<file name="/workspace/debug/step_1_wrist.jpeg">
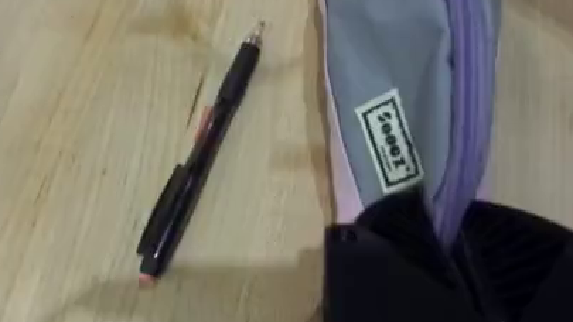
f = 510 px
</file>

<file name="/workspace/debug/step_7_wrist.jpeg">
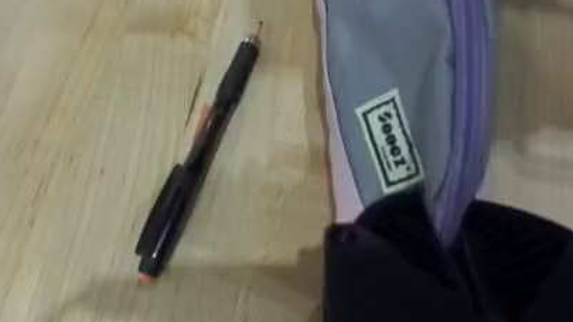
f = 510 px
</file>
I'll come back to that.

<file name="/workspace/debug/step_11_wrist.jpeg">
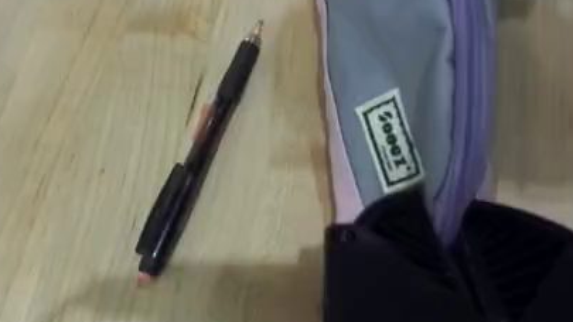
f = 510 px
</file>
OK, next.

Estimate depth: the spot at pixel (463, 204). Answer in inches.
approx. 7.0 inches

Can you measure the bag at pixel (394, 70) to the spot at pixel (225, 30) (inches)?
approx. 4.5 inches

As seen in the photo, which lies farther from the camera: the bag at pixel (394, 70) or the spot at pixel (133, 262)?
the spot at pixel (133, 262)

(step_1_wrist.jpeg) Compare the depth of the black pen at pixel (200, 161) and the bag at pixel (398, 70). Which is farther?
the black pen

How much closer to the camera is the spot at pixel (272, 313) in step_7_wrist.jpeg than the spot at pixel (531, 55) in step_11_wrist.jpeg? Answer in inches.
1.9 inches

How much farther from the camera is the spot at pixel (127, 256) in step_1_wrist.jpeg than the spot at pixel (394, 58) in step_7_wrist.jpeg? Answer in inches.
1.5 inches

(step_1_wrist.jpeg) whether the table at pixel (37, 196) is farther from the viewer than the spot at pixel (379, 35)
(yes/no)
yes

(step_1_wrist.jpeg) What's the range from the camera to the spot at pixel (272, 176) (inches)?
approx. 10.2 inches

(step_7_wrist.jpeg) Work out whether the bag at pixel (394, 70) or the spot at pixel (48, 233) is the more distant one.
the spot at pixel (48, 233)

